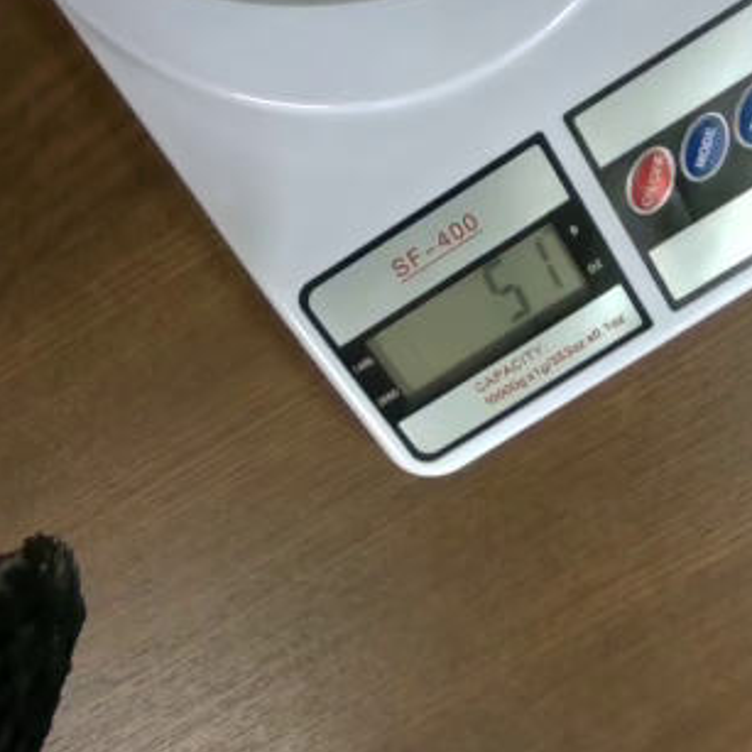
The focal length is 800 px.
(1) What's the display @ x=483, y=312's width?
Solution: Roughly 2.0 centimetres.
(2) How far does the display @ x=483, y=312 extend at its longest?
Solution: Probably 5.1 centimetres.
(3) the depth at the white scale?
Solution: Approximately 18.1 centimetres.
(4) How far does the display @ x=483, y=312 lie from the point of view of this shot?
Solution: About 19.2 centimetres.
